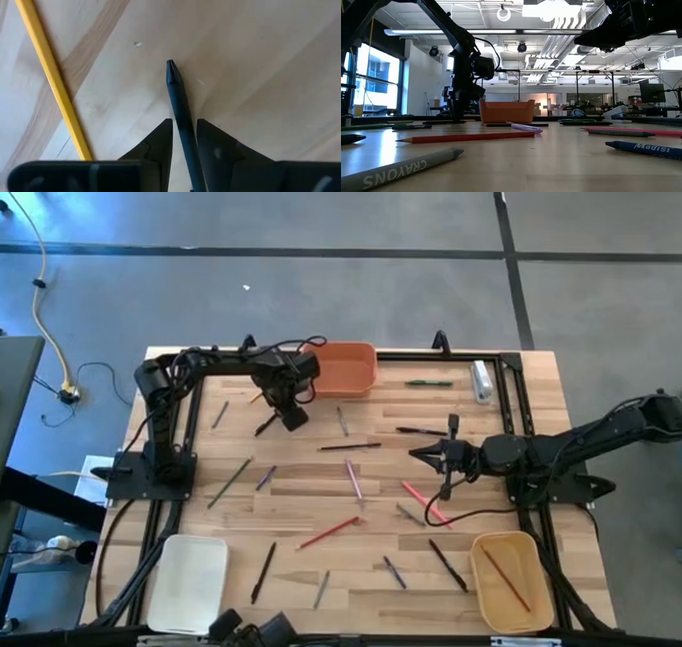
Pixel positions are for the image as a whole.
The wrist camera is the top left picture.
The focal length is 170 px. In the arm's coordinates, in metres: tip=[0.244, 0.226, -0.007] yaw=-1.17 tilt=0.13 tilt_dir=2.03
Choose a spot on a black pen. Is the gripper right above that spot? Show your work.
Black pen: pixel (178, 101)
Spot straight below the gripper: (187, 127)
Error right in the picture ≈ -0.005 m
Error up in the picture ≈ 0.018 m
Picture right, in the arm's axes = (cos(yaw), sin(yaw)) = (cos(-1.17), sin(-1.17)) = (0.390, -0.921)
Picture up, in the arm's axes = (-sin(yaw), cos(yaw)) = (0.921, 0.390)
Move = error right × picture right + error up × picture up = -0.005 × (0.390, -0.921) + 0.018 × (0.921, 0.390) = (0.015, 0.012) m
Goal = tip + move = (0.244, 0.226) + (0.015, 0.012) = (0.259, 0.238) m
Distance to move = √(0.015² + 0.012²) = 0.019 m
Lined up (within 0.02 m)? 0.019 < 0.02, so yes
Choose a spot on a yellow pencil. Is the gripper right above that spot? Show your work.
Yellow pencil: pixel (54, 80)
Spot straight below the gripper: (187, 127)
Error right in the picture ≈ -0.086 m
Error up in the picture ≈ 0.029 m
Picture right, in the arm's axes = (cos(yaw), sin(yaw)) = (cos(-1.17), sin(-1.17)) = (0.390, -0.921)
Picture up, in the arm's axes = (-sin(yaw), cos(yaw)) = (0.921, 0.390)
Move = error right × picture right + error up × picture up = -0.086 × (0.390, -0.921) + 0.029 × (0.921, 0.390) = (-0.007, 0.091) m
Goal = tip + move = (0.244, 0.226) + (-0.007, 0.091) = (0.237, 0.317) m
Distance to move = √((-0.007)² + 0.091²) = 0.091 m
Lined up (within 0.02 m)? 0.091 ≥ 0.02, so no
